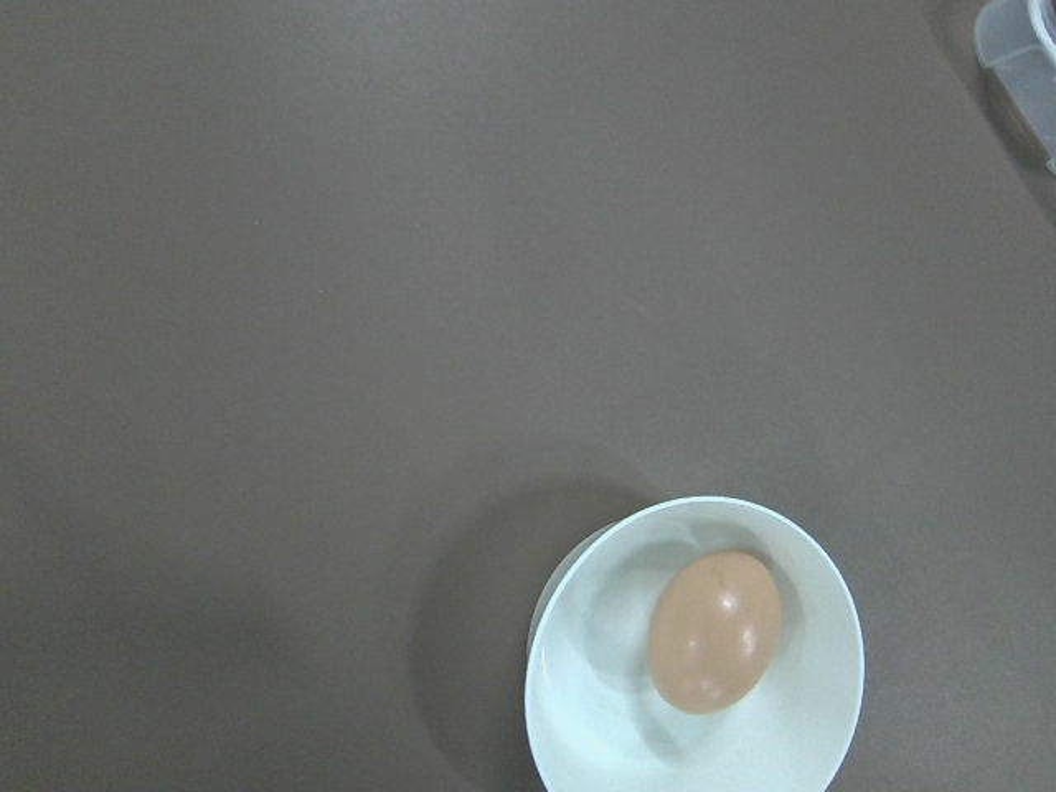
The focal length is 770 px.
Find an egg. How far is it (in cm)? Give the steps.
Pixel: (716, 617)
Opposite edges: (715, 553), (715, 711)
Size in the image = 711 - 553 = 158 px
Physical size ≈ 5.3 cm
Distance = focal length * physical size / size in the image = 770 * 5.3 / 158 = 25.8 cm
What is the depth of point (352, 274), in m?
0.27
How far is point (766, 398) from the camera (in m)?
0.31
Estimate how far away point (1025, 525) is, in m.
0.34
